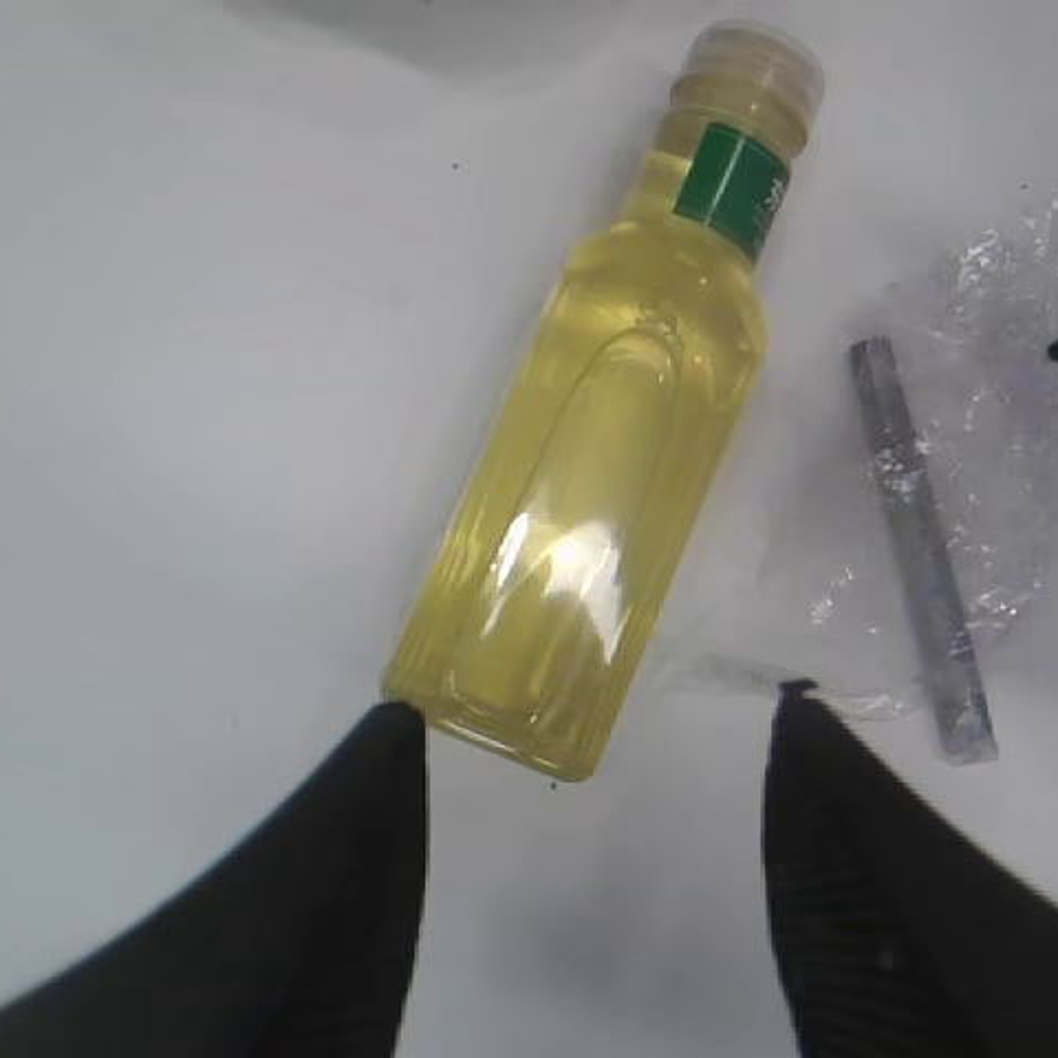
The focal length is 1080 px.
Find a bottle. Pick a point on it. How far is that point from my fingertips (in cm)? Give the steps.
Where the fingertips would meet: at (596, 780), depth ≈ 12.0 cm
Bottle: at (543, 594), depth ≈ 27.0 cm
Ahead = object depth − fingertip depth = 27.0 − 12.0 = 15.0 cm
Right of the fingertips ≈ -1.0 cm
Down from the fingertips ≈ -0.7 cm
Straight-line distance = √(ahead² + right² + down²) = √(15.0² + (-1.0)² + (-0.7)²) = 15.0 cm
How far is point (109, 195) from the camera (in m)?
0.322
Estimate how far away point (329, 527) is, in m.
0.319
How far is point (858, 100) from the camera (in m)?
0.346
